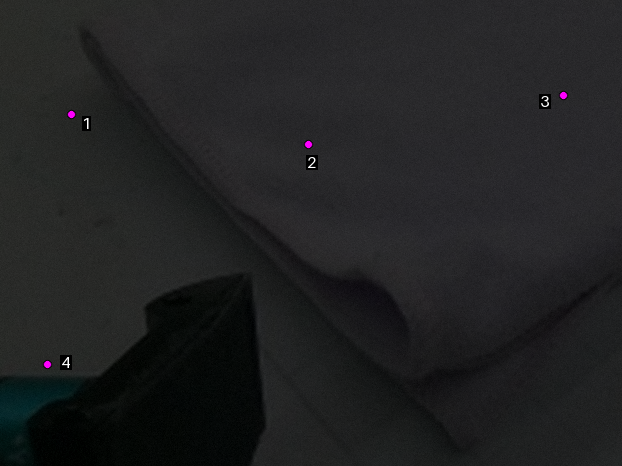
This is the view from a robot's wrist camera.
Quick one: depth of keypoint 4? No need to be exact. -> 0.19 m
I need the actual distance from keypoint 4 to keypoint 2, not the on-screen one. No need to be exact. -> 0.09 m
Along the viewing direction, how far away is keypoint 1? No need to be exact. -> 0.26 m
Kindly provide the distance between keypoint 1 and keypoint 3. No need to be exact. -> 0.16 m
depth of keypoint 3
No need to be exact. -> 0.21 m
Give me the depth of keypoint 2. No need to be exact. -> 0.21 m
